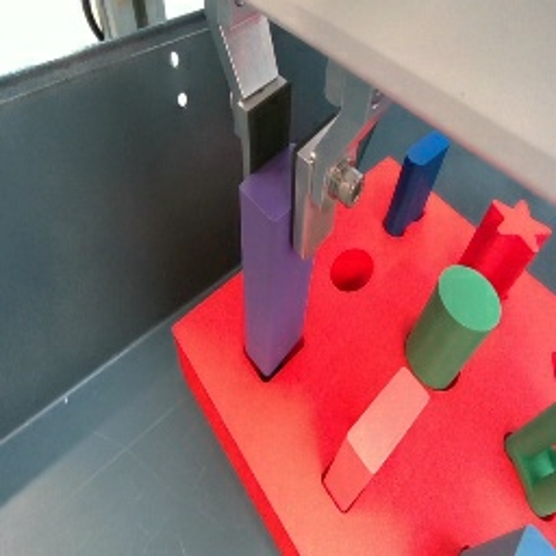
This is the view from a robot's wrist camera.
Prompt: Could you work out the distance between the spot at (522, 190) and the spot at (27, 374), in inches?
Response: 15.5 in

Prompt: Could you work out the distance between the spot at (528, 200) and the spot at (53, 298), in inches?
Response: 14.5 in

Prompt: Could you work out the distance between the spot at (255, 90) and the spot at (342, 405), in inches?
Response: 5.4 in

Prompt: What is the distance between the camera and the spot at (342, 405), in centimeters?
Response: 19.8 cm

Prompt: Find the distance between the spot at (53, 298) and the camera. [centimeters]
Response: 21.6 cm

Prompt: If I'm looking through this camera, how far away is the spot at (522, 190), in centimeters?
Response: 28.7 cm

